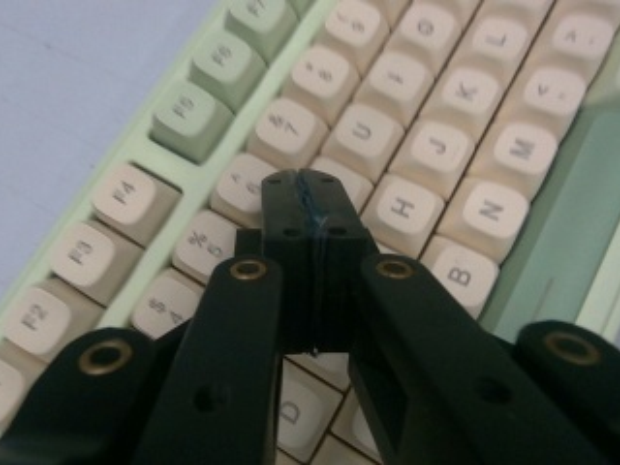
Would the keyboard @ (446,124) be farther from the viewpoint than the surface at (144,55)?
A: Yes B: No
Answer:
B
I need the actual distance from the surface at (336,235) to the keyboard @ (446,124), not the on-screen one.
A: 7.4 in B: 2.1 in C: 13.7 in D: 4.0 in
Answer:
B
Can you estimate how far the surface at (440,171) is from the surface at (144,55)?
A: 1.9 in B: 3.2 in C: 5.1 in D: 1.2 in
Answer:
C
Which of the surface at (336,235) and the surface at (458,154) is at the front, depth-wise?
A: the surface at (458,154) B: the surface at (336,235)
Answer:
B
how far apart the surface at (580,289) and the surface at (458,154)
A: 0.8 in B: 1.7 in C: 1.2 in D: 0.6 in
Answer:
B
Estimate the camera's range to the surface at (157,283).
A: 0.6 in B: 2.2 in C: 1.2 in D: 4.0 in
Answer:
D
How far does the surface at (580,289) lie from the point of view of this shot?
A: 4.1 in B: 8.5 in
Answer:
A
